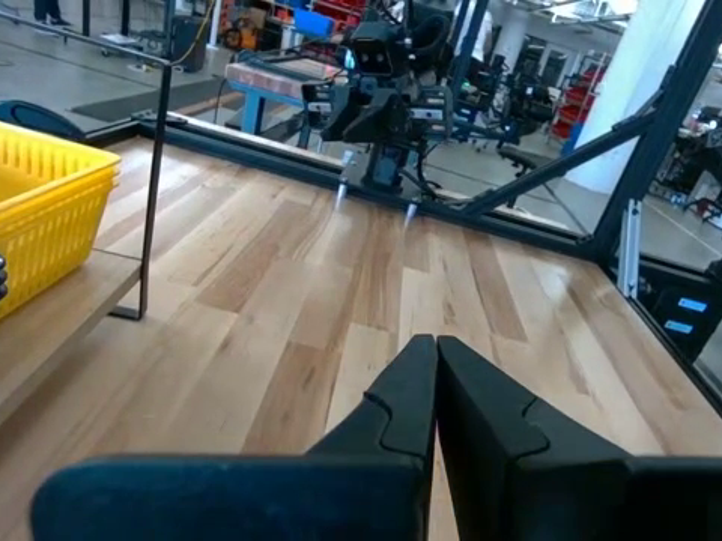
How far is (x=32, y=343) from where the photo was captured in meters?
0.256

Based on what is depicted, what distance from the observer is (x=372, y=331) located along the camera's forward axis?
16.58 inches

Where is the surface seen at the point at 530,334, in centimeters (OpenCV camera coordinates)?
(17.3, 6.5, 48.3)

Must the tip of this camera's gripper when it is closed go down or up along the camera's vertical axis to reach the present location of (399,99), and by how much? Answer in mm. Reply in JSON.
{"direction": "up", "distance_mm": 215}

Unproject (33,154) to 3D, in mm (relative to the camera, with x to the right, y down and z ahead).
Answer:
(-193, -69, 302)

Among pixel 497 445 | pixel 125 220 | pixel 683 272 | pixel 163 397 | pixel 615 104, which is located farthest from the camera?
pixel 615 104

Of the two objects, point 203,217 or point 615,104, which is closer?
point 203,217

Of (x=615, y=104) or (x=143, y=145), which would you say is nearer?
(x=143, y=145)

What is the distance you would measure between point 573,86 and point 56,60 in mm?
3996

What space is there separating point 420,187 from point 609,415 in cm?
44.4

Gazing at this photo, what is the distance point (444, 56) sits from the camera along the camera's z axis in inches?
21.82

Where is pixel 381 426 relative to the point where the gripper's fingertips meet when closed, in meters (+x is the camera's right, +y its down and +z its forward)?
(-0.016, 0.001, -0.044)

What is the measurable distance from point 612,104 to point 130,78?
12.103 ft

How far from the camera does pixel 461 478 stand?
0.264ft

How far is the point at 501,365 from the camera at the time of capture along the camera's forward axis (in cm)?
41.9

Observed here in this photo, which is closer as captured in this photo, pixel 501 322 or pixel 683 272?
pixel 501 322

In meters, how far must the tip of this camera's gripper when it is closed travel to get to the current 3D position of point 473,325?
0.376

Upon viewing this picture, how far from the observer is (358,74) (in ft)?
1.833

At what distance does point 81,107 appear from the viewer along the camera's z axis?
3.321 m

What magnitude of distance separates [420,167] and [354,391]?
0.468m

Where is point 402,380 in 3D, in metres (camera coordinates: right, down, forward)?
(0.007, 0.018, 0.079)

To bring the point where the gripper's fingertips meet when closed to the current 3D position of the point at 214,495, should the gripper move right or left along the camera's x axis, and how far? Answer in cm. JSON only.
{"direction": "left", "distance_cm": 2.9}

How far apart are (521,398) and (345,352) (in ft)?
1.039

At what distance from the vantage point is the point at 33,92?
336.4 centimetres

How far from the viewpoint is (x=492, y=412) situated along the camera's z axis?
6.8 cm

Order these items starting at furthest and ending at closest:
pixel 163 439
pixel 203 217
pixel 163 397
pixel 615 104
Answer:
pixel 615 104 → pixel 203 217 → pixel 163 397 → pixel 163 439

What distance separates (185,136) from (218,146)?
0.050 metres
